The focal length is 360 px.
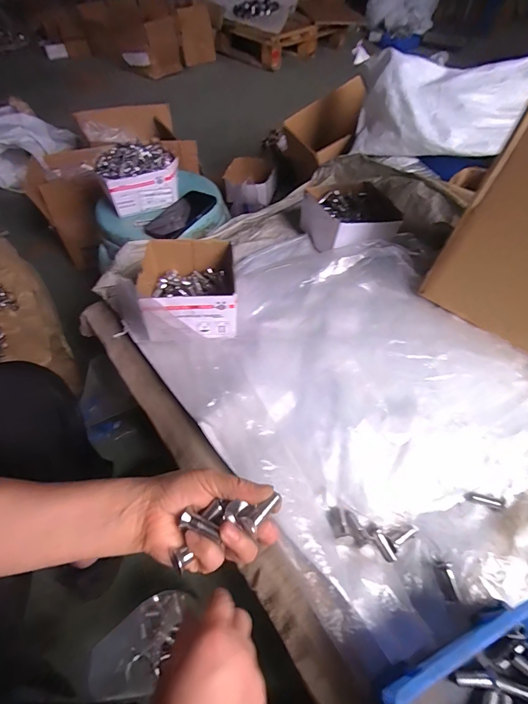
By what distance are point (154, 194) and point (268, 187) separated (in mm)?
443

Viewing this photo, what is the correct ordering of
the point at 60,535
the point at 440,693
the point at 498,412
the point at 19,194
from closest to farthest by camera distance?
1. the point at 60,535
2. the point at 440,693
3. the point at 498,412
4. the point at 19,194

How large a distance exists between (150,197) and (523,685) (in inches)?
35.71

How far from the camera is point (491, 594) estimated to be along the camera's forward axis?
370mm

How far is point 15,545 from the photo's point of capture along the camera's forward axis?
0.878 feet

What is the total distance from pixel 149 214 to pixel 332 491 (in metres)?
0.68

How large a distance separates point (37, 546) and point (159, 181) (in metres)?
0.70

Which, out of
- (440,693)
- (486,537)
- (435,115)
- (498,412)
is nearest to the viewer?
(440,693)

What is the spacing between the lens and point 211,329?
529 mm

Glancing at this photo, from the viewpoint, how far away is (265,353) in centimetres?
50.1

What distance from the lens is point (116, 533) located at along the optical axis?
0.27m

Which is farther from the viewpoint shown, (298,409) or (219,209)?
(219,209)

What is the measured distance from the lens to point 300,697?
20.71 inches

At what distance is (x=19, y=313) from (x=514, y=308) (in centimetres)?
121.7

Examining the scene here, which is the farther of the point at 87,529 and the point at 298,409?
the point at 298,409

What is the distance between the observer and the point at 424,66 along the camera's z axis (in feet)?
2.50

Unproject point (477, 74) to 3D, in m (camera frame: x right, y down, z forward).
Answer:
(0.454, -0.591, 0.762)

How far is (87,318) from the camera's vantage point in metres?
0.65

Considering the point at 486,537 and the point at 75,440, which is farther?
the point at 75,440

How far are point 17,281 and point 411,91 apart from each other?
3.948 feet

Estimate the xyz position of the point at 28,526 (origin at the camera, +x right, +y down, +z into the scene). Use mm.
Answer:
(-178, 132, 270)

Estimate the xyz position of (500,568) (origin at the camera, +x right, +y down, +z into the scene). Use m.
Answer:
(0.251, 0.229, 0.379)

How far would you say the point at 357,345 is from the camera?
0.53 m
